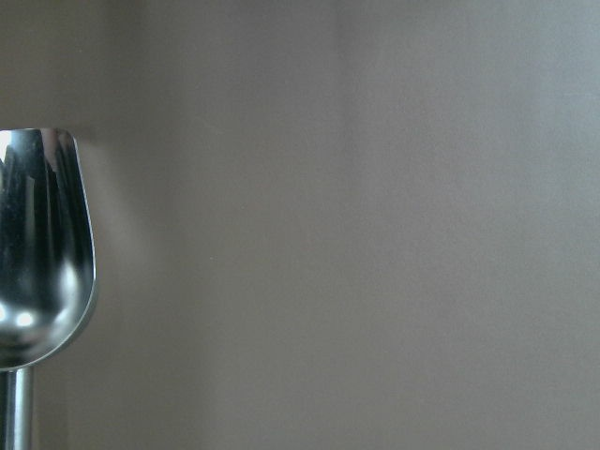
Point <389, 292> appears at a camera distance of 293 mm.
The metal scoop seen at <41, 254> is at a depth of 263 mm.
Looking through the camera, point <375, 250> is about 292 mm away.
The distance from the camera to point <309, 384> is 291 mm.
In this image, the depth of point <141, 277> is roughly 286 mm.
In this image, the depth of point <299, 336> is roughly 290 mm.
